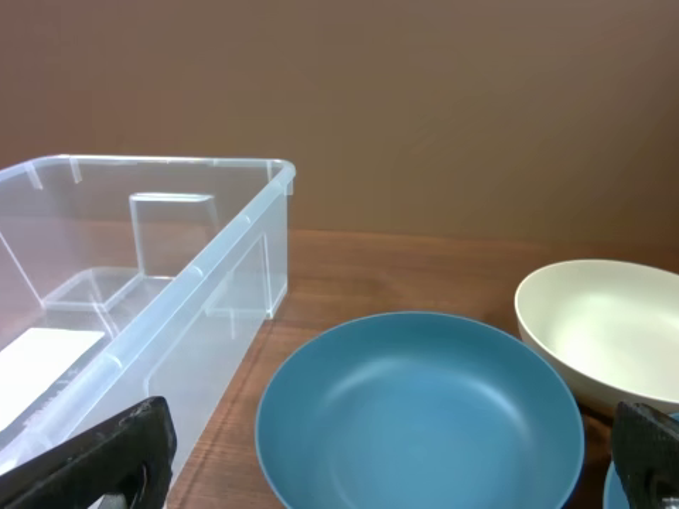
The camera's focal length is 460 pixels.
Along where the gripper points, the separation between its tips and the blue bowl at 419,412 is 18.2 cm.
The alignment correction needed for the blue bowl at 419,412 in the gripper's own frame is 0.9 cm right and 17.2 cm down.
